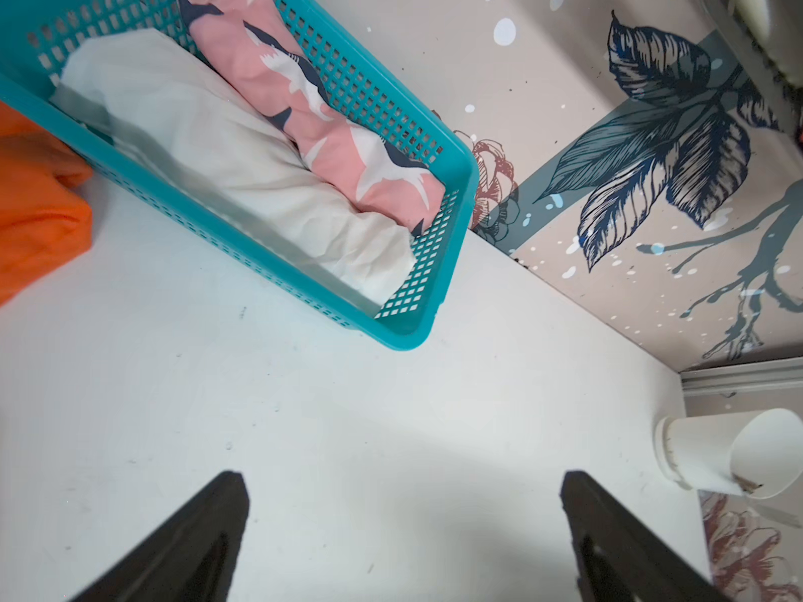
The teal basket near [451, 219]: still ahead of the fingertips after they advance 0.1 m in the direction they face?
yes

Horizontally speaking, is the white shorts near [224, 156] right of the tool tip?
no

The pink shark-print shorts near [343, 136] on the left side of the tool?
yes

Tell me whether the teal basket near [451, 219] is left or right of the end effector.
Pretty sure it's right.

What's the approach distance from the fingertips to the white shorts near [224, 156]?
About 25.2 cm along the axis.

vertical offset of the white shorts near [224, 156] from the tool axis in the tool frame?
Shift 5.6 cm up.

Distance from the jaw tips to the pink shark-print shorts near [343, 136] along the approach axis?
Approx. 31.6 cm.

